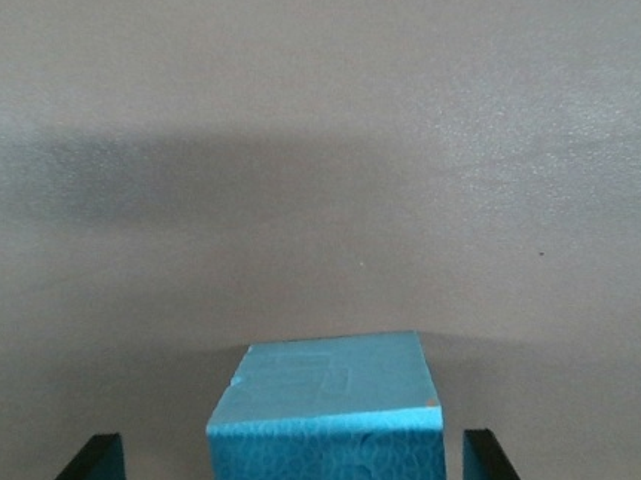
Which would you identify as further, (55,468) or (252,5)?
(55,468)

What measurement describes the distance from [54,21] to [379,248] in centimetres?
13.4

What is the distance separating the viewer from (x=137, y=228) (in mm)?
200

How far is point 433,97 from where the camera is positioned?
0.19m

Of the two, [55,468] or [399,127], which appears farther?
[55,468]

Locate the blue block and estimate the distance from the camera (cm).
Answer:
(330, 462), 14.4 cm

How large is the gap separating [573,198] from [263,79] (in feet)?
0.36

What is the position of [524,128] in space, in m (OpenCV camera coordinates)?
(0.068, -0.037, 0.189)

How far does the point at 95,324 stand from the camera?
8.08 inches

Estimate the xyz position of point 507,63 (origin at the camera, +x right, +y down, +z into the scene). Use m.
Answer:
(0.062, -0.058, 0.186)

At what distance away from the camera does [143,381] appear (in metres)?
0.21

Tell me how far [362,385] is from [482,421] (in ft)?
0.22

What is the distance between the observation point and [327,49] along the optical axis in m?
0.19

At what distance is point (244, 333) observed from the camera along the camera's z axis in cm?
20.4

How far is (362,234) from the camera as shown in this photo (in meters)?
0.20

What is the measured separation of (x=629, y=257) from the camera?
193 mm

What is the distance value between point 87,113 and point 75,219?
0.04 meters

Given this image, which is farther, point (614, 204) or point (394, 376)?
point (614, 204)
